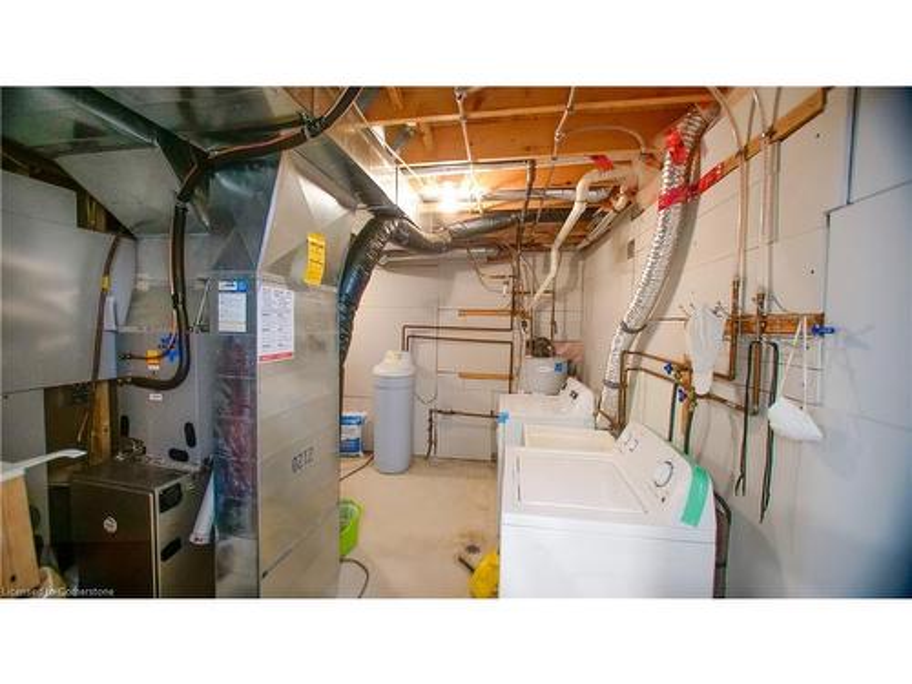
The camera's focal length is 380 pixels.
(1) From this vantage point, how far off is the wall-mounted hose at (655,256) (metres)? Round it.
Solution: 1.7
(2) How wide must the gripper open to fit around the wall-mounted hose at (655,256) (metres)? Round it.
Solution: 0.1
